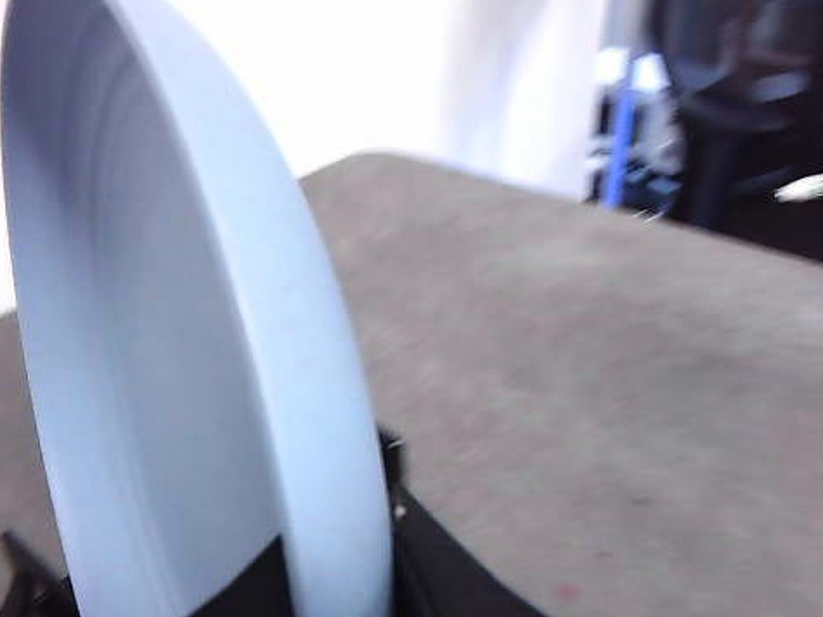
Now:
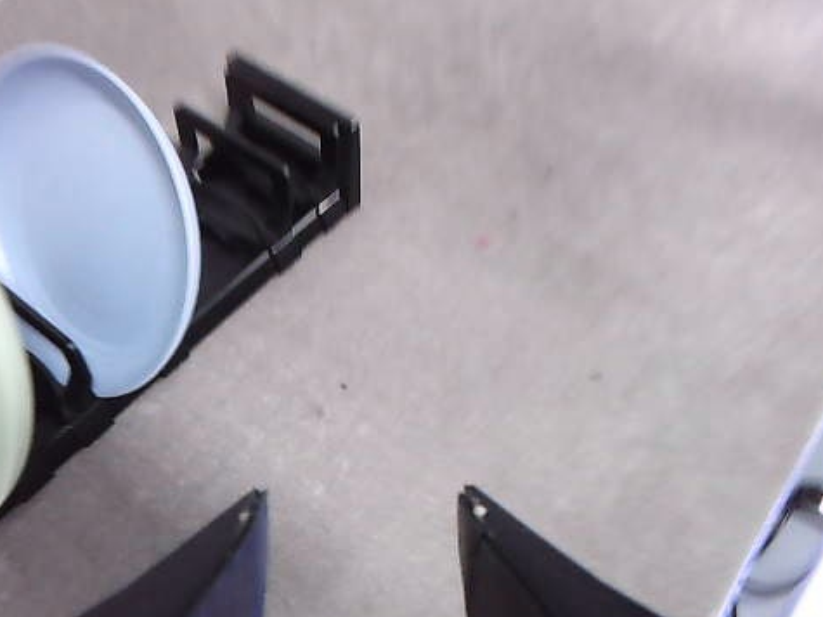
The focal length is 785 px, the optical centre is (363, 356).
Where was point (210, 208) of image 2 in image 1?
hidden
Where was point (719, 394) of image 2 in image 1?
out of view
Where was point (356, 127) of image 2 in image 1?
[400, 439]
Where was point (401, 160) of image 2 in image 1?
[455, 483]
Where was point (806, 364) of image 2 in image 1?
out of view
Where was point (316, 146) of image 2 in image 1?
hidden
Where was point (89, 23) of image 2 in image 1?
hidden
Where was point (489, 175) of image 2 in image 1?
[566, 503]
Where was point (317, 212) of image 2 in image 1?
hidden
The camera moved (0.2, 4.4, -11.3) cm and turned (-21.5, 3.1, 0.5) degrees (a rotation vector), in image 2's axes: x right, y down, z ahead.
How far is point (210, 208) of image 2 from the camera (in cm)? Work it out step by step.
In image 1: hidden, so can't triangulate
Depth ≈ 57.7 cm
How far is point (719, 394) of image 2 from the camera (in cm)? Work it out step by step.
In image 1: out of view, so can't triangulate
Depth ≈ 51.3 cm
